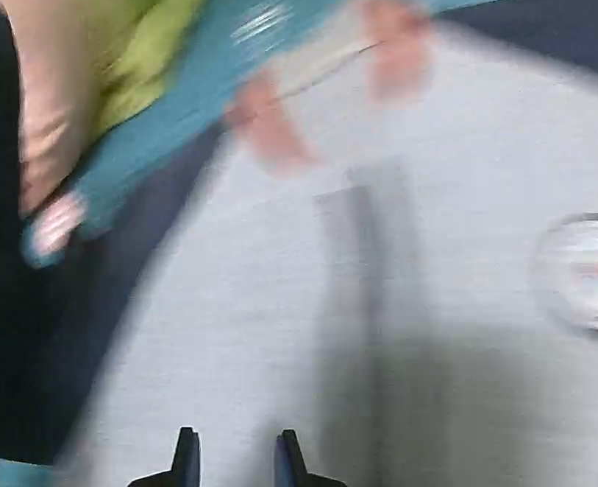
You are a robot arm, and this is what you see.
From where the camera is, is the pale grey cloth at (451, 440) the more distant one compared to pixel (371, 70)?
nope

